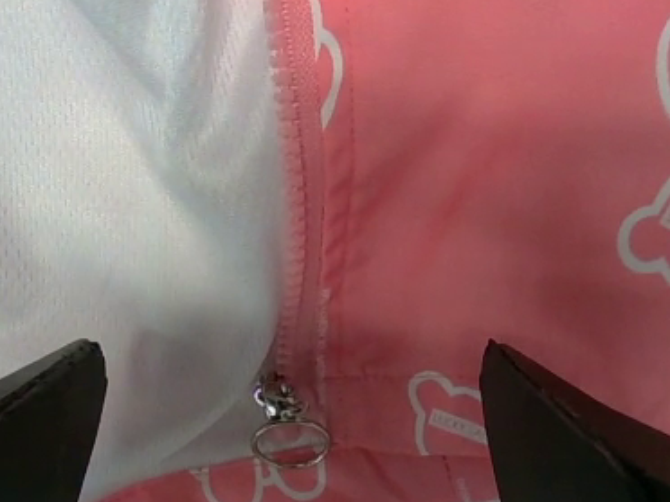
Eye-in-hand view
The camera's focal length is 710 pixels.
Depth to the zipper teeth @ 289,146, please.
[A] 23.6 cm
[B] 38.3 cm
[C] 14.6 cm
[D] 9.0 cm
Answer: [C]
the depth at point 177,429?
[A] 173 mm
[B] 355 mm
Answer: [A]
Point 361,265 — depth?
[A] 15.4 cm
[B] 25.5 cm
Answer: [A]
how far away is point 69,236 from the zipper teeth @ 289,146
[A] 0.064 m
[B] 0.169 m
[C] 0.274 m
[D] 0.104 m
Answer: [A]
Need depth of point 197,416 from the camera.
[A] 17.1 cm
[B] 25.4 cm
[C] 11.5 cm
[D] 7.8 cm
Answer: [A]
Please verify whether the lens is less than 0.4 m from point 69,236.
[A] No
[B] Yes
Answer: [B]
